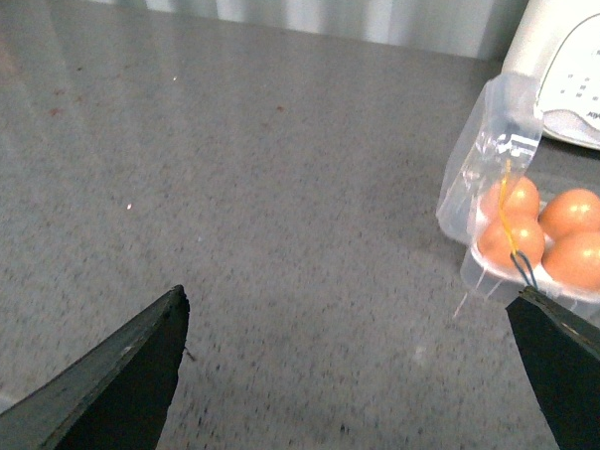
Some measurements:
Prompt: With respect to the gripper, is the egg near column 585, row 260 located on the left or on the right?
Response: Relative to the gripper, the egg near column 585, row 260 is on the right.

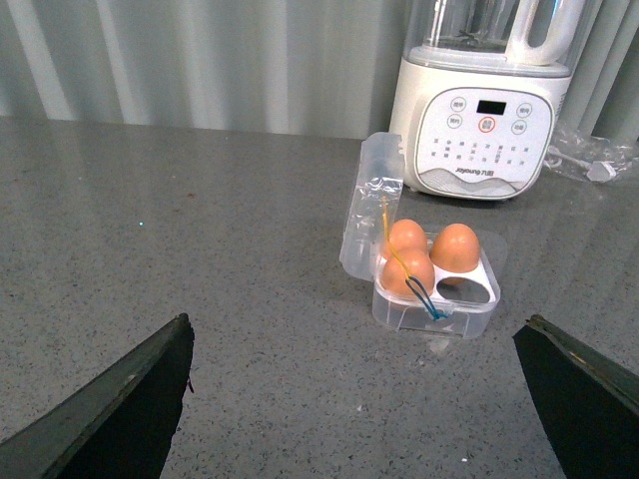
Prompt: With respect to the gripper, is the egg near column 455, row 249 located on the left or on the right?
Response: Relative to the gripper, the egg near column 455, row 249 is on the right.

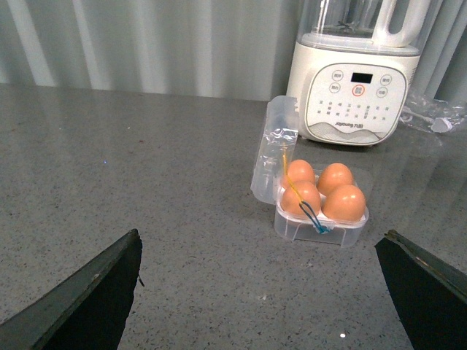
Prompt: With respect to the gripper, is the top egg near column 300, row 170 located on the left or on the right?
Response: Relative to the gripper, the top egg near column 300, row 170 is on the right.

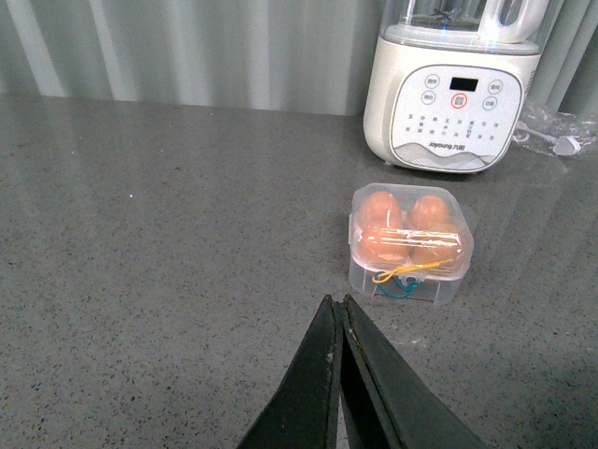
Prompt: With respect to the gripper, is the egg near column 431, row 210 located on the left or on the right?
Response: Relative to the gripper, the egg near column 431, row 210 is on the right.

